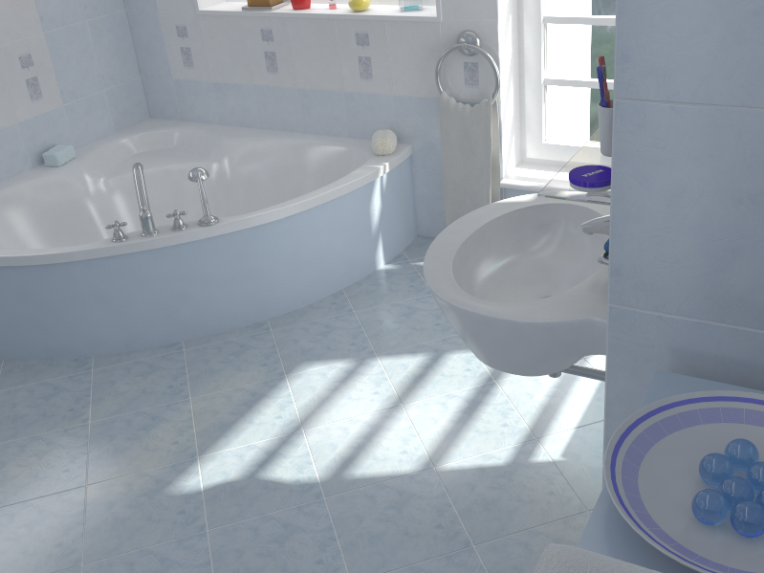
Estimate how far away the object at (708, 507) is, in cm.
100.5
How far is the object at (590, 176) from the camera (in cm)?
150.4
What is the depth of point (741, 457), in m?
1.057
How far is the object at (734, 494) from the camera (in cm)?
102.3
